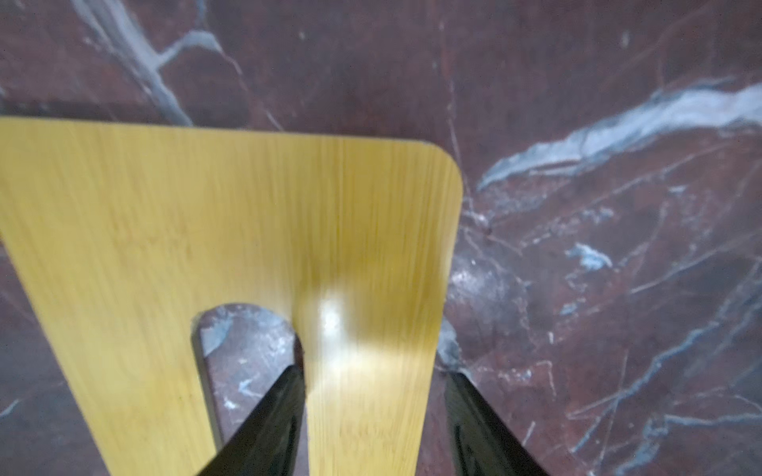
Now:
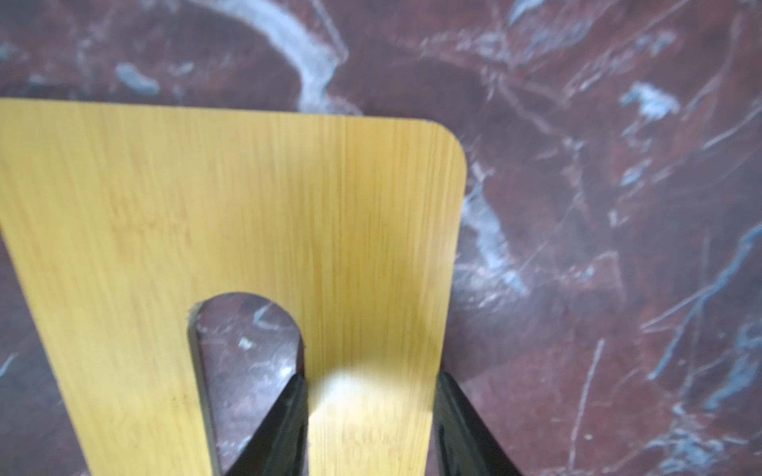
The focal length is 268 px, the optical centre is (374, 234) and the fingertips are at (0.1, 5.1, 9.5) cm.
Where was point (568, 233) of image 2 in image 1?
[513, 345]
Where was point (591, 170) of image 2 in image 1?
[536, 302]
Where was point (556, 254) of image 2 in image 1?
[501, 359]
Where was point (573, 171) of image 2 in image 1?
[521, 301]
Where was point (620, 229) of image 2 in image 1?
[556, 345]
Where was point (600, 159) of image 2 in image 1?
[544, 294]
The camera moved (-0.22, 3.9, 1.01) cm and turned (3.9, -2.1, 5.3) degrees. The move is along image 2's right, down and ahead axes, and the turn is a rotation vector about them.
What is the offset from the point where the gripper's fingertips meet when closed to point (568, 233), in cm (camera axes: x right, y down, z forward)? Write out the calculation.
Same point in image 1: (513, 345)
Lens distortion: small
Without the rotation = (513, 345) rotated by (-3.9, 2.1, -5.3) degrees = (541, 355)
Parallax in y = 355 − 233 = 122 px
Pixels from centre = 355 − 234 = 121 px
Depth = (focal length × move down − pixels from centre × move ahead) / parallax = (268 × 3.9 − 121 × 1.01) / 122 = (1045.2 − 122.21) / 122 = 922.99 / 122 = 7.6 cm
Right of the camera = (x − centre x) × depth / focal length = (568 − 374) × 7.6 / 268 = 5.5 cm
Down from the camera = (y − centre y) × depth / focal length = (233 − 234) × 7.6 / 268 = 0.0 cm
Offset = (right, down, depth) − fingertips = (5.5, 0.0, 7.6) − (0.1, 5.1, 9.5) = (5.4, -5.1, -1.9) cm
Between the fingers? no
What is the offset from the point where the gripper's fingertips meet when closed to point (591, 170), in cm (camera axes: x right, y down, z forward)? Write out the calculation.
Same point in image 1: (536, 302)
Lens distortion: small
Without the rotation = (536, 302) rotated by (-3.9, 2.1, -5.3) degrees = (560, 307)
Parallax in y = 307 − 170 = 137 px
Pixels from centre = 307 − 234 = 73 px
Depth = (focal length × move down − pixels from centre × move ahead) / parallax = (268 × 3.9 − 73 × 1.01) / 137 = (1045.2 − 73.73) / 137 = 971.47 / 137 = 7.1 cm
Right of the camera = (x − centre x) × depth / focal length = (591 − 374) × 7.1 / 268 = 5.7 cm
Down from the camera = (y − centre y) × depth / focal length = (170 − 234) × 7.1 / 268 = -1.7 cm
Offset = (right, down, depth) − fingertips = (5.7, -1.7, 7.1) − (0.1, 5.1, 9.5) = (5.6, -6.8, -2.4) cm
Between the fingers? no
